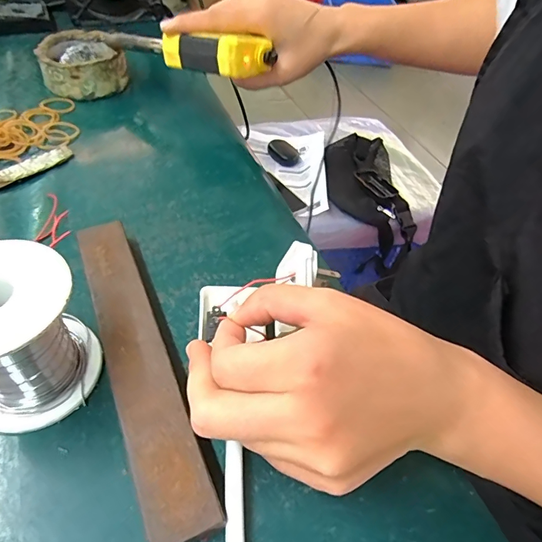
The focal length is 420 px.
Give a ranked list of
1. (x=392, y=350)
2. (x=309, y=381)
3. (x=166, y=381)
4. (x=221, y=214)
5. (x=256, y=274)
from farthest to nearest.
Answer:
(x=221, y=214)
(x=256, y=274)
(x=166, y=381)
(x=392, y=350)
(x=309, y=381)

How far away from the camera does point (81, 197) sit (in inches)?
12.69

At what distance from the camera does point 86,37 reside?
44.5 centimetres

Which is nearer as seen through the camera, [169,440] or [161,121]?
[169,440]

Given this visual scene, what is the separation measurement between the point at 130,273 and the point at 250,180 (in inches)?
5.52

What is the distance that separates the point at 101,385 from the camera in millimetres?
219

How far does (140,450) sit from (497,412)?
0.521ft

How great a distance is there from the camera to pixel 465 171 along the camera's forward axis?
25.3 cm

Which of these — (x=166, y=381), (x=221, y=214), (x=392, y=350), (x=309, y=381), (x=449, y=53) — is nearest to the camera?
(x=309, y=381)

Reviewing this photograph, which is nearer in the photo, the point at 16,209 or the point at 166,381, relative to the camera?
the point at 166,381

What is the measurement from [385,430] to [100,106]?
0.407 m

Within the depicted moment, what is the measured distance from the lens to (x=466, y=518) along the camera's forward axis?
0.191 m

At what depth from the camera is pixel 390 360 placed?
0.175 m

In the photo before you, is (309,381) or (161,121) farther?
(161,121)

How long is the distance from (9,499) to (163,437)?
69 mm

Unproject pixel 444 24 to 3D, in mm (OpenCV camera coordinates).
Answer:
(164, -233, 396)

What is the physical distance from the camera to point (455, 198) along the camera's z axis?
267 millimetres

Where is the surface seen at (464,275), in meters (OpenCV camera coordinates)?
(0.126, 0.003, 0.273)

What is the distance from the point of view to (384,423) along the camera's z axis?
0.565 feet

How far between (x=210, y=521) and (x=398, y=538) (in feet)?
0.272

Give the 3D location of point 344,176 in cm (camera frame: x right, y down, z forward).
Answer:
(16.4, -21.2, 93.8)

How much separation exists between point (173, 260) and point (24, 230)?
10.7cm

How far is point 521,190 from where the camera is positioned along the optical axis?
8.40 inches
